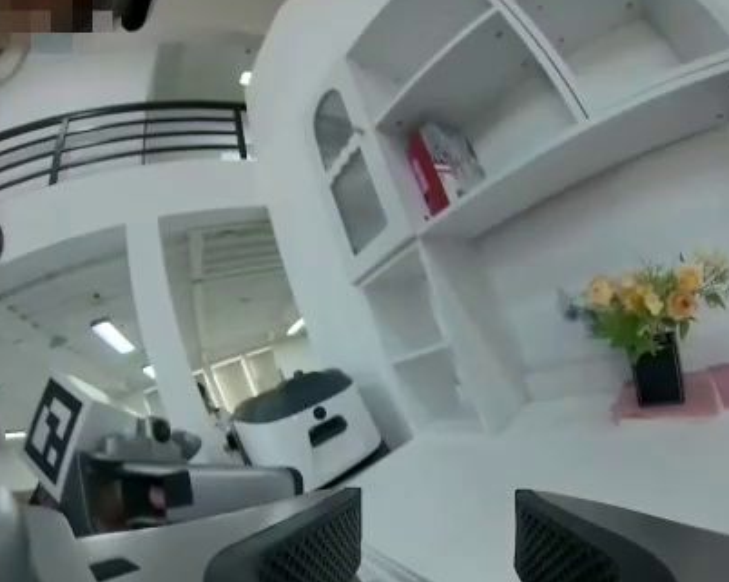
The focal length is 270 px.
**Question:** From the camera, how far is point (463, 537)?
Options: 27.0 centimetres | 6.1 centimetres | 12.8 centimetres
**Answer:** 27.0 centimetres

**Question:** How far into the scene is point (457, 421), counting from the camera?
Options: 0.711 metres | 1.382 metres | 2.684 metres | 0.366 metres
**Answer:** 0.711 metres

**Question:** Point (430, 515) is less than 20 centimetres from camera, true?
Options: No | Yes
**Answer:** No

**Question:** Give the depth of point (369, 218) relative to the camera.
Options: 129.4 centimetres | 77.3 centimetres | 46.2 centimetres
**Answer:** 77.3 centimetres

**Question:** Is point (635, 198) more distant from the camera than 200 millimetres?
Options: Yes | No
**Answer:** Yes

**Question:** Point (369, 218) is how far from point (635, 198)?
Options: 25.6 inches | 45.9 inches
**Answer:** 25.6 inches

